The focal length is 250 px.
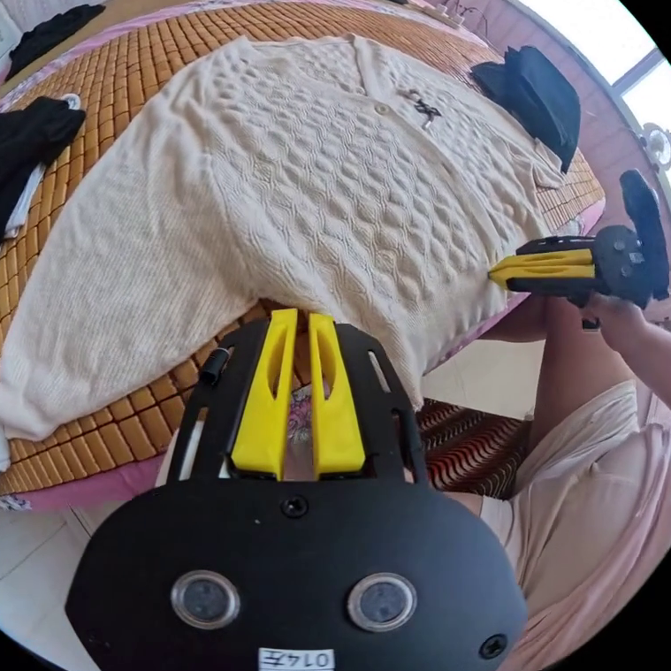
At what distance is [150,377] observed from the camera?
174 mm

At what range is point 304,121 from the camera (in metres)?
0.22

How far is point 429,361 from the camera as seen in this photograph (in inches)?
10.08

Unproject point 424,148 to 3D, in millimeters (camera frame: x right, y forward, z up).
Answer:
(126, 261, 239)

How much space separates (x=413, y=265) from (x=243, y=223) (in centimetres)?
16.5

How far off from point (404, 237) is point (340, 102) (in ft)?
0.70

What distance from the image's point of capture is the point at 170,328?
178mm

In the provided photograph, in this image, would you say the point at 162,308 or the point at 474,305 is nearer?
the point at 162,308

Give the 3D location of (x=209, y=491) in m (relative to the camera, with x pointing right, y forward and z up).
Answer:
(-0.029, 0.048, -0.038)

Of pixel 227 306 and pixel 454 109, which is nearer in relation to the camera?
pixel 227 306

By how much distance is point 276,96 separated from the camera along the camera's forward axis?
21.6cm

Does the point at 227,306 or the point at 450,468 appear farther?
the point at 450,468

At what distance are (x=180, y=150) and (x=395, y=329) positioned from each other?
0.28 m

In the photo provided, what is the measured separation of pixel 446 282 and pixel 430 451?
13.65 inches

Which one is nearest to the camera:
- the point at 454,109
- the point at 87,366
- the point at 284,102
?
the point at 87,366

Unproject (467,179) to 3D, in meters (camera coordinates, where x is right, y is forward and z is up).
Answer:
(0.186, 0.274, 0.204)

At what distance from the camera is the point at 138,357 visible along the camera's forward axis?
16.9 centimetres

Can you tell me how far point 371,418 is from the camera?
0.251 ft

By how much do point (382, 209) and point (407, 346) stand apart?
0.14 meters

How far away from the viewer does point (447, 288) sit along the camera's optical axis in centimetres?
25.5

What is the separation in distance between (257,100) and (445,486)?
23.90 inches

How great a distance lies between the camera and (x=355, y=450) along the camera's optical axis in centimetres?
6.8

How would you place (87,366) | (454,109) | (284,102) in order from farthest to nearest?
(454,109), (284,102), (87,366)
